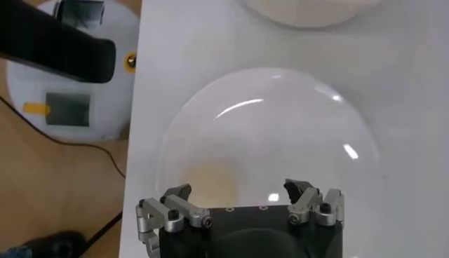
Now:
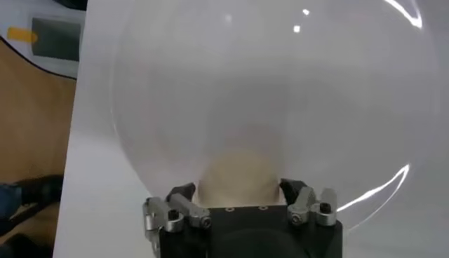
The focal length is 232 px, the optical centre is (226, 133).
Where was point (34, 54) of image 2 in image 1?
[48, 124]
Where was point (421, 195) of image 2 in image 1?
[381, 242]
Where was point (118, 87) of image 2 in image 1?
[158, 188]
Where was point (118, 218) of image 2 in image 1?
out of view
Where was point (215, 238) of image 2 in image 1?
on the gripper
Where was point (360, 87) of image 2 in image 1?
[328, 170]
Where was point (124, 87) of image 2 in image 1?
[162, 187]
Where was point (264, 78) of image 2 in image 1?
[261, 170]
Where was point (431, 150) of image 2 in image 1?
[382, 209]
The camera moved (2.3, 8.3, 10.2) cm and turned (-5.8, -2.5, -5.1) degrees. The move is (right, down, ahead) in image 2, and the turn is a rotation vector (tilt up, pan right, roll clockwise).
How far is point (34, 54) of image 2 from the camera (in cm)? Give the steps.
Same point in image 1: (48, 124)
Lens distortion: small
With the camera's turn undone = (48, 124) rotated by (5.8, 2.5, 5.1) degrees = (64, 86)
Disparity in y = 86 - 54 = 32 px
Pixels from centre = 86 - 133 = -47 px
Depth = (focal length * move down - pixels from centre * move ahead) / disparity = (232 * 8.3 - (-47) * 10.2) / 32 = (1925.6 - (-479.4)) / 32 = 2405 / 32 = 75.2 cm
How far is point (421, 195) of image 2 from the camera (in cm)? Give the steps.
Same point in image 1: (381, 242)
Lens distortion: small
With the camera's turn undone = (381, 242) rotated by (5.8, 2.5, 5.1) degrees = (379, 231)
Disparity in x = 379 - 421 = -42 px
Pixels from centre = 379 - 226 = 153 px
Depth = (focal length * move right - pixels from centre * move ahead) / disparity = (232 * 2.3 - 153 * 10.2) / (-42) = (533.6 - 1560.6) / (-42) = -1027 / (-42) = 24.5 cm
